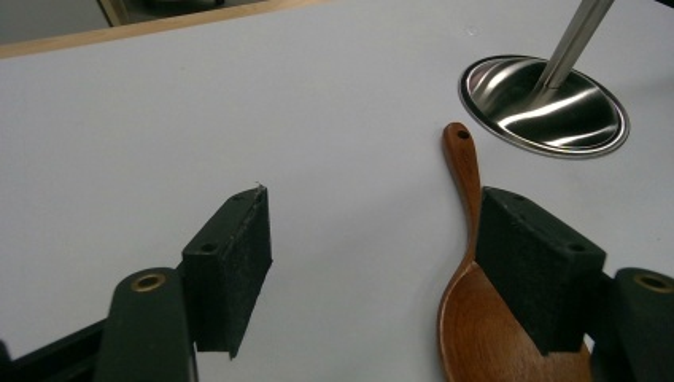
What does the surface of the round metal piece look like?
It's shiny, with bright streaks of reflected light.
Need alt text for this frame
Dark gripper jaws over a white table with a wooden spoon and a shiny round metal object with a rod.
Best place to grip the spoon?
By its narrow handle
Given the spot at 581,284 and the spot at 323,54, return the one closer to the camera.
Between the spot at 581,284 and the spot at 323,54, the one closer to the camera is the spot at 581,284.
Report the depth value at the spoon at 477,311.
From the lens, the spoon at 477,311 is about 18.7 cm away.
